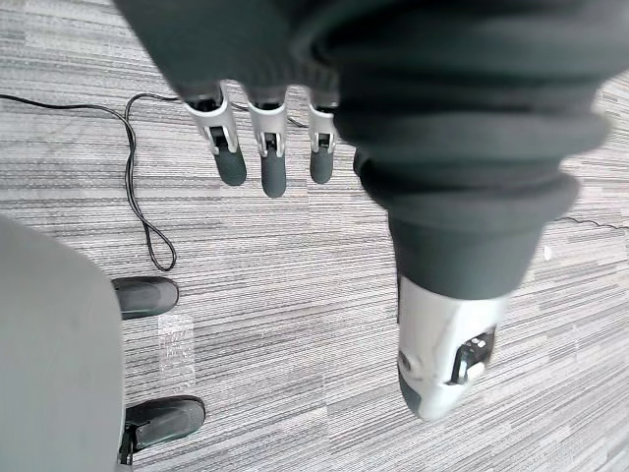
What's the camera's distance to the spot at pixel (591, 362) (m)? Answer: 1.083 m
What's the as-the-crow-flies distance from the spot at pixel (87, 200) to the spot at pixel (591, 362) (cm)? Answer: 157.6 cm
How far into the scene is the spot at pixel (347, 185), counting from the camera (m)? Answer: 0.721 m
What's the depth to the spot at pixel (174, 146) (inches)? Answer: 22.6 in
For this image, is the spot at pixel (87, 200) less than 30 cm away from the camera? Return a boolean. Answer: false
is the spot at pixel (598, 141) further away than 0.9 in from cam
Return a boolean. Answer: true
